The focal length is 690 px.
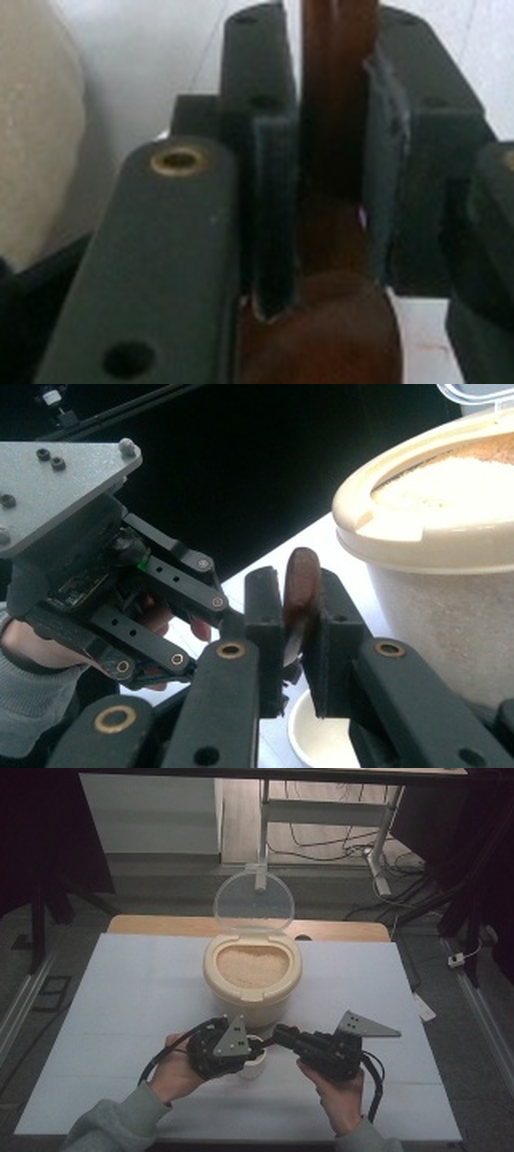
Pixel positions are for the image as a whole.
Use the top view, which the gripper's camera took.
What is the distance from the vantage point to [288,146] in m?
0.09

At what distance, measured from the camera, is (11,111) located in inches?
7.30

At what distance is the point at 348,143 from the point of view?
102mm

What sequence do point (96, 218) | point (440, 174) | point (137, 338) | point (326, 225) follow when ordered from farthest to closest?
point (96, 218) > point (326, 225) > point (440, 174) > point (137, 338)

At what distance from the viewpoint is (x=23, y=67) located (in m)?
0.19

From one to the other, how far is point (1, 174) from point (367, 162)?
4.84 inches

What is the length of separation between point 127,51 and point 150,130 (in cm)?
3.7

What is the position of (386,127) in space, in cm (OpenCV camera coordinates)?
(1.7, -0.9, 9.1)

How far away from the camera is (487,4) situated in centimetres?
23.7

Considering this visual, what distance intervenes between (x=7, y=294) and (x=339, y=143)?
0.05 m

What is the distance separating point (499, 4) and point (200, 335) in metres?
0.21

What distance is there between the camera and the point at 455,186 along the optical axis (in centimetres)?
8.5

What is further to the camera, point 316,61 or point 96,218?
point 96,218

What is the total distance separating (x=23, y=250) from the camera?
0.21 m

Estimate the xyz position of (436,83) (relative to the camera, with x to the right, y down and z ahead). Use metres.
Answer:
(0.024, -0.014, 0.089)

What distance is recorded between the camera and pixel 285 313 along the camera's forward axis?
0.10 metres

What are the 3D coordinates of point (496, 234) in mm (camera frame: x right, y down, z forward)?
(26, 4, 74)

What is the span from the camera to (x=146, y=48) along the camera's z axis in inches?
10.39

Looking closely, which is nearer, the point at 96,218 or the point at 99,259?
the point at 99,259

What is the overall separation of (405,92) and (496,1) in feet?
0.57

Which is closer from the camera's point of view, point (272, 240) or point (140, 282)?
point (140, 282)

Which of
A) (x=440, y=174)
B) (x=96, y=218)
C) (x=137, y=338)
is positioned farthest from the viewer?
(x=96, y=218)

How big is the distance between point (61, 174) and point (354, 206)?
13.9 centimetres
